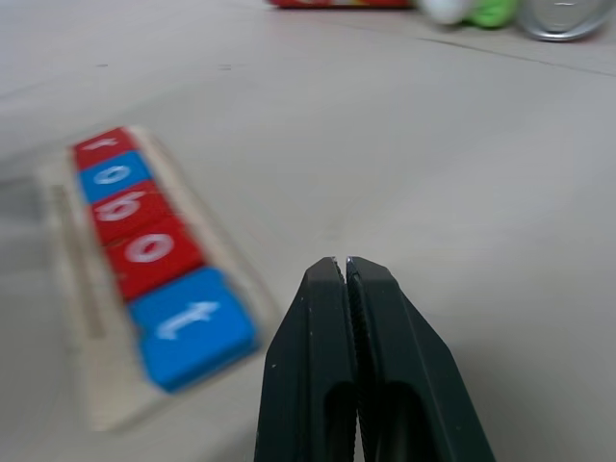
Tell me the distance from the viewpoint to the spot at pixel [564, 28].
9.6 in.
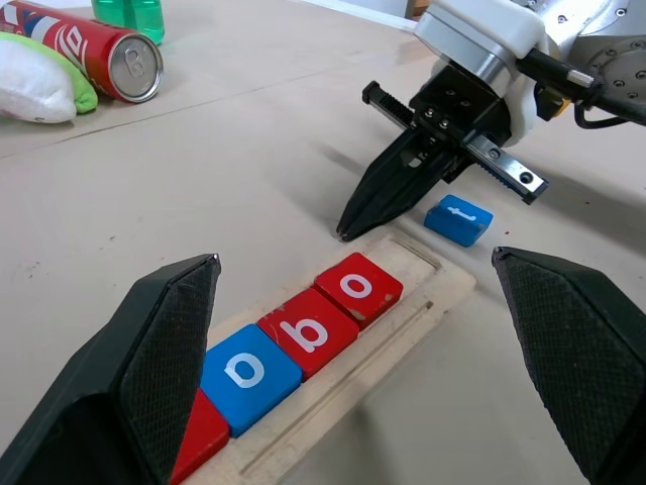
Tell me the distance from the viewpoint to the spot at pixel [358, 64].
19.1 in.
